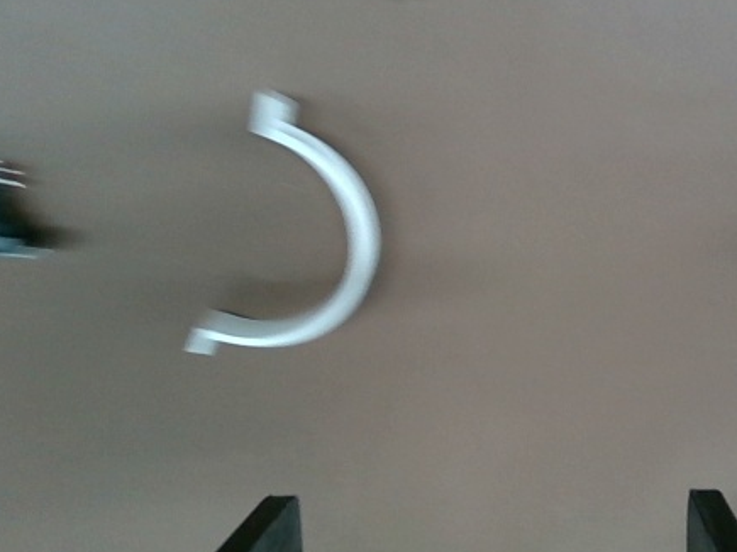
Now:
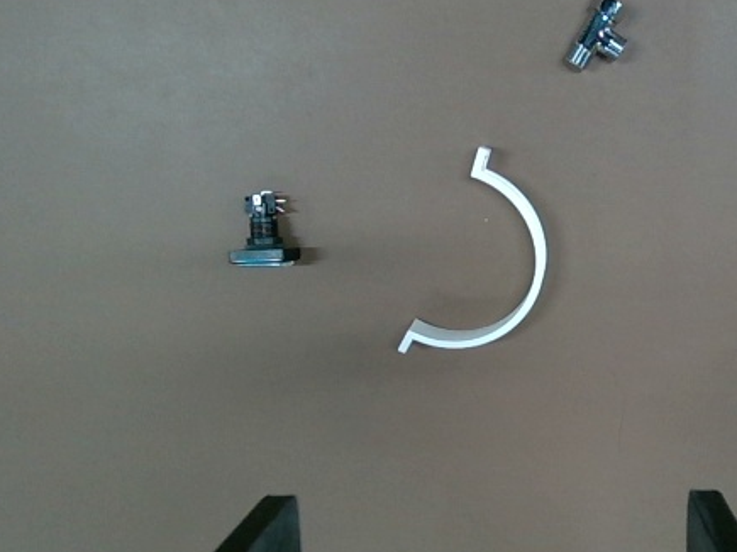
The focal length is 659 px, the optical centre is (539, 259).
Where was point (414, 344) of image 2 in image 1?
[216, 344]
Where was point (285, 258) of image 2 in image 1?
[27, 245]
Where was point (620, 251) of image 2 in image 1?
[463, 219]
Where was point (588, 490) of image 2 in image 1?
[445, 483]
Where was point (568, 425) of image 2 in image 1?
[416, 418]
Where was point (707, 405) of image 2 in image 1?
[573, 387]
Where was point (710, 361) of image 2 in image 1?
[575, 340]
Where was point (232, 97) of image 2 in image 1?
out of view
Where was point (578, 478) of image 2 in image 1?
[432, 472]
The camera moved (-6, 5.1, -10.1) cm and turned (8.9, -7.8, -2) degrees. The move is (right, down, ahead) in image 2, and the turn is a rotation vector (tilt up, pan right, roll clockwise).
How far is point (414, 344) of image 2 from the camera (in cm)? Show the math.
In image 1: (216, 344)
Lens distortion: small
Without the rotation = (216, 344) rotated by (-8.9, 7.8, 2) degrees = (309, 434)
Shift in x = 309 - 414 = -105 px
Pixels from centre = 309 - 539 = -230 px
Depth = (focal length * move right - pixels from centre * move ahead) / shift = (659 * (-6) - (-230) * (-10.1)) / (-105) = (-3954 - 2323) / (-105) = -6277 / (-105) = 59.8 cm
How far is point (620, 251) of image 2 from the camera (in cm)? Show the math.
In image 1: (463, 219)
Lens distortion: small
Without the rotation = (463, 219) rotated by (-8.9, 7.8, 2) degrees = (553, 321)
Shift in y = 321 - 251 = 70 px
Pixels from centre = 321 - 259 = 62 px
Depth = (focal length * move down - pixels from centre * move ahead) / shift = (659 * 5.1 - 62 * (-10.1)) / 70 = (3360.9 - (-626.2)) / 70 = 3987.1 / 70 = 57.0 cm
